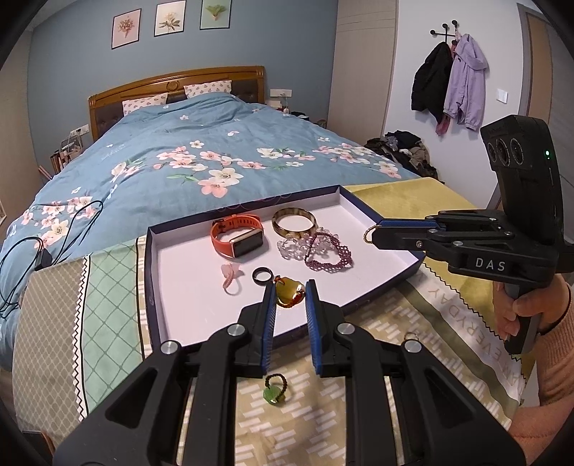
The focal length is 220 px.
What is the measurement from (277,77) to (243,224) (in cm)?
232.2

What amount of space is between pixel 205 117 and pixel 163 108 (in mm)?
485

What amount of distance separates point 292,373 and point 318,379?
2.2cm

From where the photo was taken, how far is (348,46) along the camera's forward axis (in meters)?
1.71

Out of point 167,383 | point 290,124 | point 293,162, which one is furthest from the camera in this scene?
point 290,124

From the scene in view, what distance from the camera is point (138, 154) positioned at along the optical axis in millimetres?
646

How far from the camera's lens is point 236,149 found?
831 mm

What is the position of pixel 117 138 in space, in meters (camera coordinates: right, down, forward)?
(-1.107, -0.596, 1.007)

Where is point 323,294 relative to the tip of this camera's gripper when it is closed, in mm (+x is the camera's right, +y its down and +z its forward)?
(35, 31, 91)

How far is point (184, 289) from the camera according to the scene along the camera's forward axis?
0.21 meters

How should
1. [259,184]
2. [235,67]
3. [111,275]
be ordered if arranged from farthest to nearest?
[235,67], [259,184], [111,275]

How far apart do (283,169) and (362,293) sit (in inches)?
20.11

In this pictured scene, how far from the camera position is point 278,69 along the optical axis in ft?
6.19

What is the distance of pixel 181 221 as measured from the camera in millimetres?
260

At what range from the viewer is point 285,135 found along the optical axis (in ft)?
3.38

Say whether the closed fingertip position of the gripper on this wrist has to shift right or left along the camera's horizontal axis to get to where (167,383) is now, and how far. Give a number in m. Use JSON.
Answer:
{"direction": "left", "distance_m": 0.037}

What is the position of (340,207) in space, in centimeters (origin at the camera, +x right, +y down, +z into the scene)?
(8.5, -4.0, 35.8)

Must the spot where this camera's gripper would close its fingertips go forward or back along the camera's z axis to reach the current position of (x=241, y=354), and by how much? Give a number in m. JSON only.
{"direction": "back", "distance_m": 0.060}

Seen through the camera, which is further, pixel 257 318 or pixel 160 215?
pixel 160 215

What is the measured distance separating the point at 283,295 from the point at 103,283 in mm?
237

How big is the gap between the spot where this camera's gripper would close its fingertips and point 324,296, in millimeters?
101

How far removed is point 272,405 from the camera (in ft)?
0.43

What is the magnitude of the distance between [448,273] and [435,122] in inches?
65.13

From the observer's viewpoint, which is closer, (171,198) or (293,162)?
(171,198)

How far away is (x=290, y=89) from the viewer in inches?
81.98

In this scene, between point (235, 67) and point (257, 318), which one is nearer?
point (257, 318)

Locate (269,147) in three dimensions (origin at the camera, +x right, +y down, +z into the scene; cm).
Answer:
(-8.6, -35.0, 88.4)
